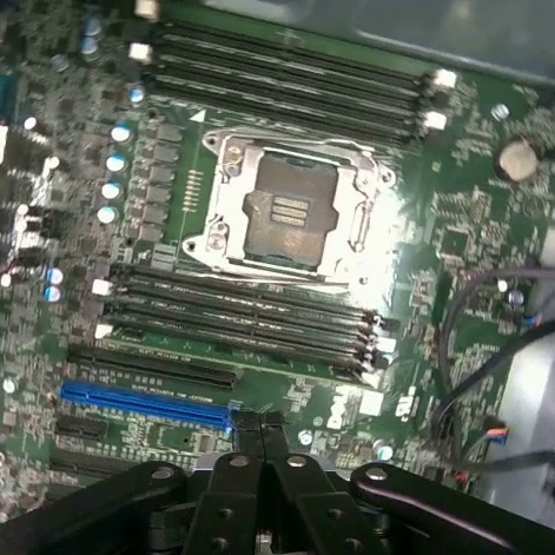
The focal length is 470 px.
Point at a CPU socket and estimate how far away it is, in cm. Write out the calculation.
Location: (292, 199)
Endpoints: (280, 278), (299, 138)
Span in pixels = √((299 - 280)² + (278 - 138)²) = 141 px
True span ≈ 7.4 cm
Depth = focal length · true span / span in pixels = 470 · 7.4 / 141 = 24.7 cm
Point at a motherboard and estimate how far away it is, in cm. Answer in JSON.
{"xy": [250, 206], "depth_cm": 24.3}
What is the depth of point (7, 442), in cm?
25.6
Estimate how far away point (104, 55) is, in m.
0.233
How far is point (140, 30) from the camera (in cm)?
21.8
